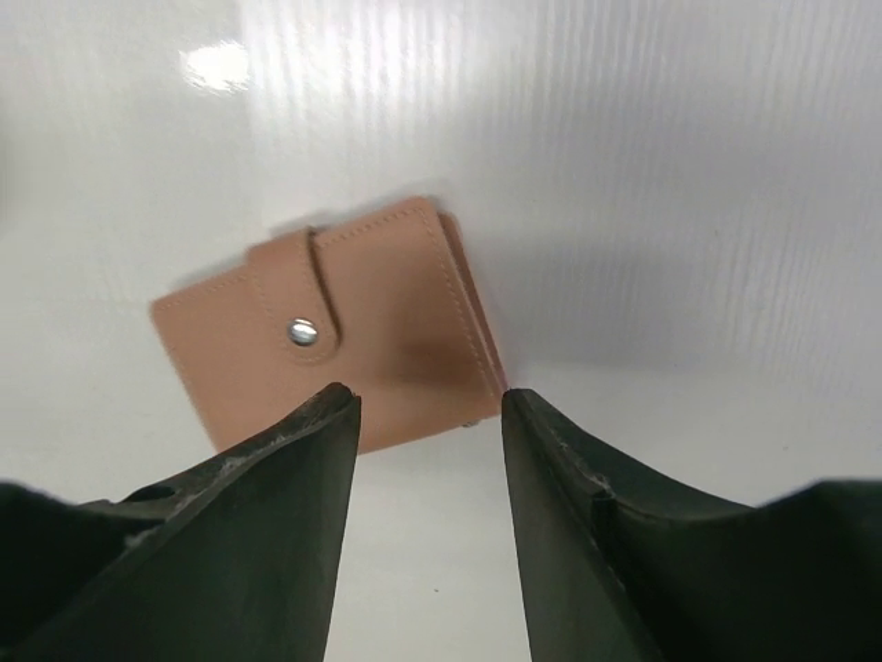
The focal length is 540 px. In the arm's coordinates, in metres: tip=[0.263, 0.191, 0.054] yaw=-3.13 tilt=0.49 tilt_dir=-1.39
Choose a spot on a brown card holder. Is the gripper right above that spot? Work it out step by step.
Brown card holder: pixel (375, 288)
Spot straight below the gripper: (437, 351)
Offset right in the picture ≈ -0.021 m
Offset up in the picture ≈ 0.019 m
Picture right, in the arm's axes = (cos(yaw), sin(yaw)) = (cos(-3.13), sin(-3.13)) = (-1.000, -0.012)
Picture up, in the arm's axes = (-sin(yaw), cos(yaw)) = (0.012, -1.000)
Move = offset right * picture right + offset up * picture up = -0.021 * (-1.000, -0.012) + 0.019 * (0.012, -1.000) = (0.021, -0.019) m
Target = tip + move = (0.263, 0.191) + (0.021, -0.019) = (0.284, 0.172) m
Length of the move = sqrt(0.021^2 + (-0.019)^2) = 0.028 m
Lined up (within 0.02 m)? 0.028 >= 0.02, so no
